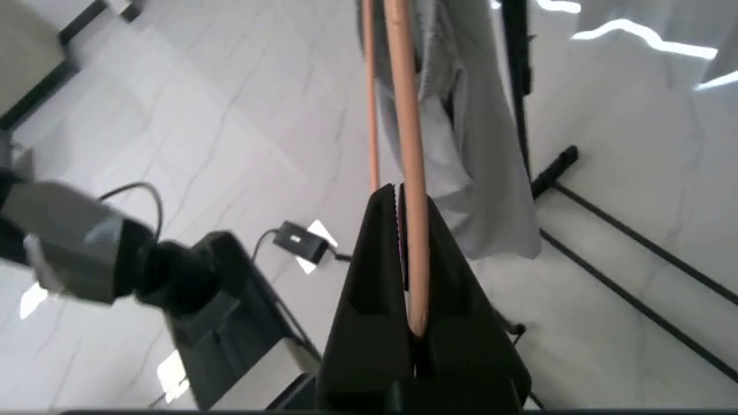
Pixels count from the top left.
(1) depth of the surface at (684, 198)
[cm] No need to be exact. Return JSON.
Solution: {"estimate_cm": 97}
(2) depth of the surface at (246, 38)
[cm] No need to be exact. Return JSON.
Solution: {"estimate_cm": 211}
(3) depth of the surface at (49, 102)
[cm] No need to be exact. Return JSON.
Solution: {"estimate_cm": 281}
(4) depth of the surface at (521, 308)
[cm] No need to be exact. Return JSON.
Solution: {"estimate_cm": 100}
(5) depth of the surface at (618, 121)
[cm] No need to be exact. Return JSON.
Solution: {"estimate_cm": 113}
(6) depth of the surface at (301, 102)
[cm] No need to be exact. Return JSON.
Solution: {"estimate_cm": 169}
